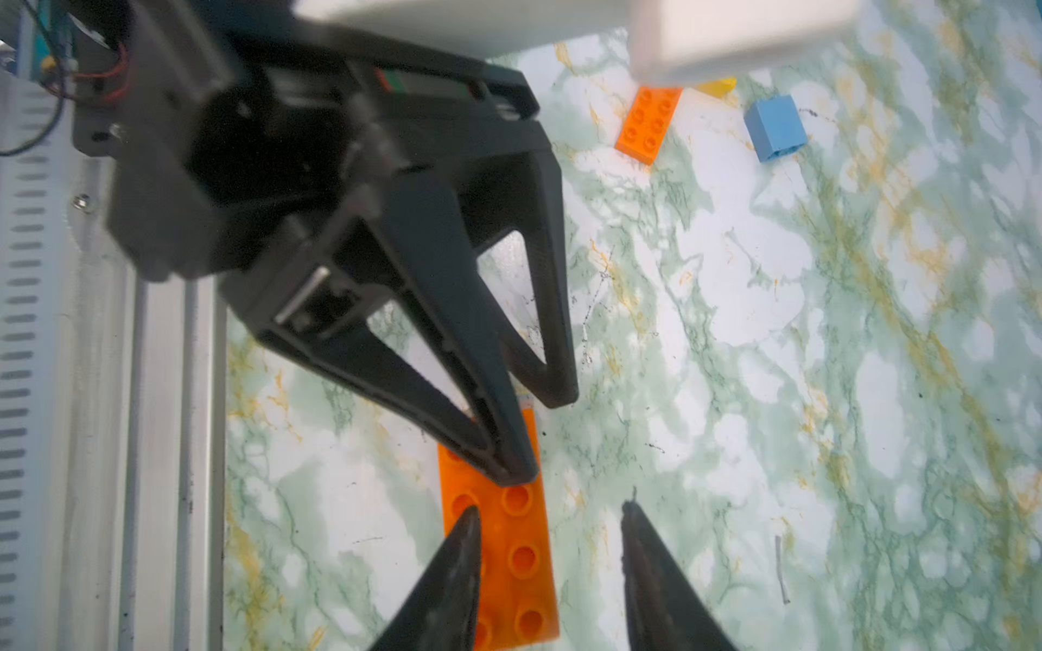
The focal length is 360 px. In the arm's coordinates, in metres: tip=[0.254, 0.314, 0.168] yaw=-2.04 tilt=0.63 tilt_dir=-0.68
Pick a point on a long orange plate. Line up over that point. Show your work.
Long orange plate: pixel (524, 559)
Where the gripper would land: (549, 505)
Gap right in the picture ~ -0.008 m
Gap up in the picture ~ -0.014 m
Picture right, in the arm's axes = (cos(yaw), sin(yaw)) = (cos(-2.04), sin(-2.04)) = (-0.452, -0.892)
Picture up, in the arm's axes = (-sin(yaw), cos(yaw)) = (0.892, -0.452)
Move = gap right * picture right + gap up * picture up = -0.008 * (-0.452, -0.892) + (-0.014) * (0.892, -0.452) = (-0.009, 0.013) m
New position = tip + move = (0.254, 0.314) + (-0.009, 0.013) = (0.245, 0.327) m
Length of the move = sqrt((-0.009)**2 + 0.013**2) = 0.016 m
Already lined up (within 0.02 m)? 0.016 < 0.02, so yes
